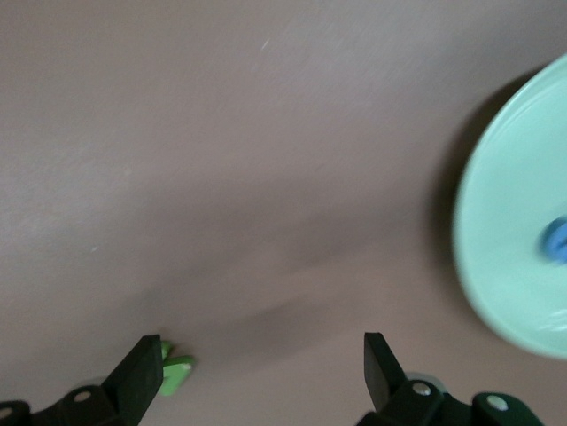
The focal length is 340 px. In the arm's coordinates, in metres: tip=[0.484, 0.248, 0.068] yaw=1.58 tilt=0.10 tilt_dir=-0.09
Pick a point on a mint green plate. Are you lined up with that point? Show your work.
Mint green plate: pixel (512, 191)
Going straight down, the gripper lands at: (269, 279)
Gap right in the picture ≈ 0.159 m
Gap up in the picture ≈ 0.060 m
Picture right, in the arm's axes = (cos(yaw), sin(yaw)) = (cos(1.58), sin(1.58)) = (-0.009, 1.000)
Picture up, in the arm's axes = (-sin(yaw), cos(yaw)) = (-1.000, -0.009)
Move = gap right * picture right + gap up * picture up = 0.159 * (-0.009, 1.000) + 0.060 * (-1.000, -0.009) = (-0.061, 0.158) m
New position = tip + move = (0.484, 0.248) + (-0.061, 0.158) = (0.423, 0.406) m
Length of the move = sqrt((-0.061)^2 + 0.158^2) = 0.169 m
Lined up (within 0.02 m)? 0.169 >= 0.02, so no
